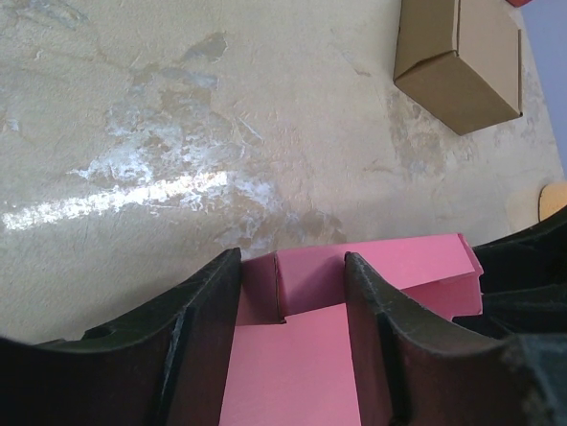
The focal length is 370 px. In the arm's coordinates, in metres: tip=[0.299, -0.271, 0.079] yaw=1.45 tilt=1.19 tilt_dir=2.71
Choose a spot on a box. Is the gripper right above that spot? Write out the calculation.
Box: at (458, 51)
Going straight down, the gripper lands at: (292, 260)
Error right in the picture: about 0.153 m
Error up in the picture: about 0.165 m
Picture right, in the arm's axes = (cos(yaw), sin(yaw)) = (cos(1.45), sin(1.45)) = (0.121, 0.993)
Picture up, in the arm's axes = (-sin(yaw), cos(yaw)) = (-0.993, 0.121)
Move = error right * picture right + error up * picture up = 0.153 * (0.121, 0.993) + 0.165 * (-0.993, 0.121) = (-0.145, 0.172) m
New position = tip + move = (0.299, -0.271) + (-0.145, 0.172) = (0.154, -0.099) m
Distance to move = sqrt((-0.145)^2 + 0.172^2) = 0.225 m
Lined up (within 0.02 m)? 0.225 >= 0.02, so no
